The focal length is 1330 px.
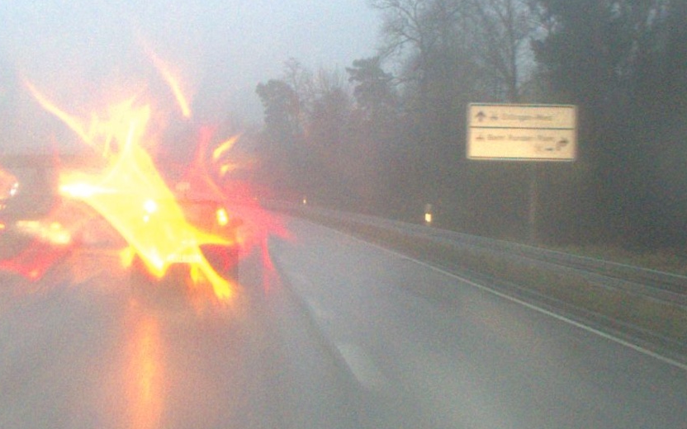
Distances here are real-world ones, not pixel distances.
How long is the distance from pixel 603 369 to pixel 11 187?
2245 cm

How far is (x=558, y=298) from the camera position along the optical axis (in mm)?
43547

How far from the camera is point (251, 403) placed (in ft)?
31.1

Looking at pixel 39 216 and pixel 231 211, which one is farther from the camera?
pixel 39 216

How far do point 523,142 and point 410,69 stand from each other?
13.9 feet

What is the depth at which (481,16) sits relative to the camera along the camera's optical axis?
4336 cm

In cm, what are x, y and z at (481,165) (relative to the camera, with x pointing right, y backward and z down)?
(445, -4365, -152)

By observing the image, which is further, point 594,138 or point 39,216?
point 594,138

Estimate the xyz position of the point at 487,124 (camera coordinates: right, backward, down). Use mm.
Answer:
(4639, -43534, -2780)

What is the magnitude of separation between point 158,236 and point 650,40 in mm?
27792

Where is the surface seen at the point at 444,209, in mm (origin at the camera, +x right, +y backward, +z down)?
(3271, -43714, -138)

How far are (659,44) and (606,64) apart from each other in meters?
1.71

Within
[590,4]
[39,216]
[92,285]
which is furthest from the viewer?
[590,4]

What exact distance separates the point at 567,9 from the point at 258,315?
87.9 feet

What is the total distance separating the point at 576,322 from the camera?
4346 cm

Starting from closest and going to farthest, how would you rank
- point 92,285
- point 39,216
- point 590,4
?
point 92,285
point 39,216
point 590,4

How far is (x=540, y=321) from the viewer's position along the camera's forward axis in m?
43.6

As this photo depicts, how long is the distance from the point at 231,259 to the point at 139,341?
1.72 m

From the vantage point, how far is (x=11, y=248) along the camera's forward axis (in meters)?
27.5

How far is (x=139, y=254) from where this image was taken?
740 inches

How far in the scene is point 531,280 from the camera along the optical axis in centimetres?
4361

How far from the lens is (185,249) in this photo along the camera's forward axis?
62.1 feet

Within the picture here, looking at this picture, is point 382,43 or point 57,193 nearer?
point 57,193
